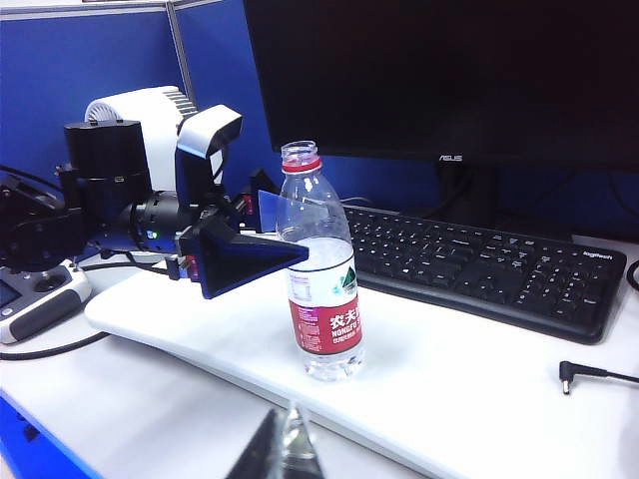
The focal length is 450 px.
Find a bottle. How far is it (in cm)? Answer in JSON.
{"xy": [321, 289], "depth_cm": 37.8}
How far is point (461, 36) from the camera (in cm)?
49.9
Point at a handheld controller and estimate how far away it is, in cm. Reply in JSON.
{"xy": [35, 299], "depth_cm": 67.0}
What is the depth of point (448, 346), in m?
0.462
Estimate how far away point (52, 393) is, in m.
0.538
